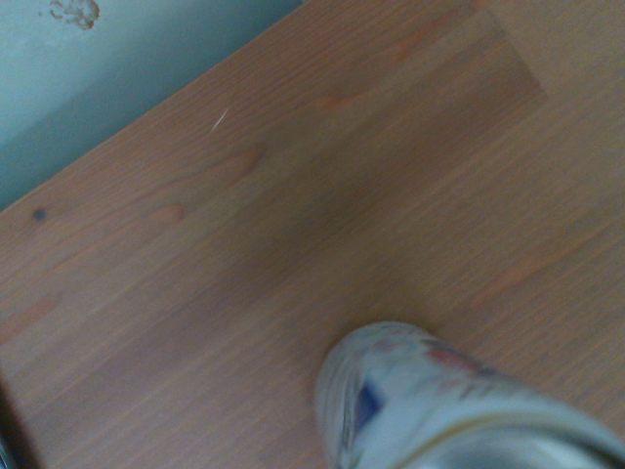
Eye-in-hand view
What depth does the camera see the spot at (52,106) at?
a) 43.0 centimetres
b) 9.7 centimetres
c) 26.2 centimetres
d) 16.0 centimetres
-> c
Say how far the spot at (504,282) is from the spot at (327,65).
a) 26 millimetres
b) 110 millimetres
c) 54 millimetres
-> b
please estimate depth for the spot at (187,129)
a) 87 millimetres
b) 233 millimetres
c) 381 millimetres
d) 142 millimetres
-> b
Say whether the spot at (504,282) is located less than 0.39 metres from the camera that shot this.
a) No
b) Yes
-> b
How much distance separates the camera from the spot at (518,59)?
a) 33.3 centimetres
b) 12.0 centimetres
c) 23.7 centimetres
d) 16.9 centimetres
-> c
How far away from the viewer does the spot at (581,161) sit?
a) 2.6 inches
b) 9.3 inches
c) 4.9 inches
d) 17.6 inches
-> b
